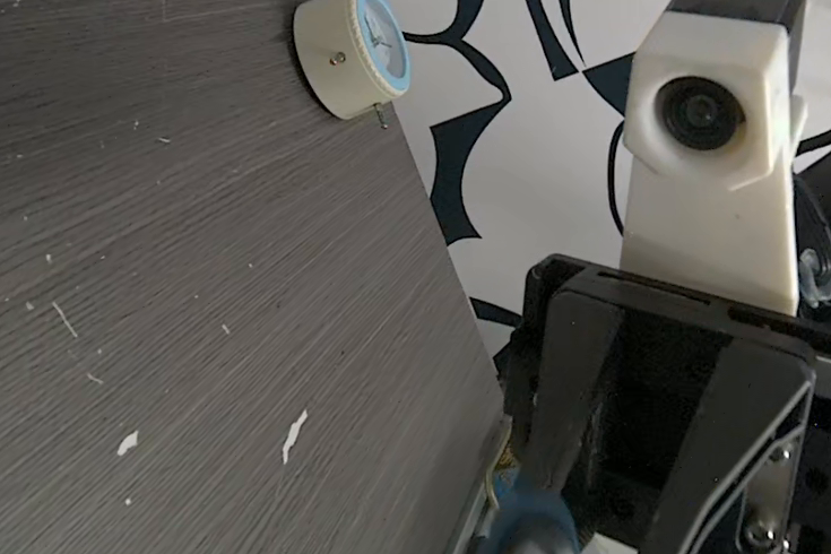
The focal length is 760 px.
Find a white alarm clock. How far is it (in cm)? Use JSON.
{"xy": [351, 44], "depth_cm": 51.8}
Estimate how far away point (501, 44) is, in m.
0.70
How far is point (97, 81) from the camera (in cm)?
36.4
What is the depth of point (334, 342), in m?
0.49
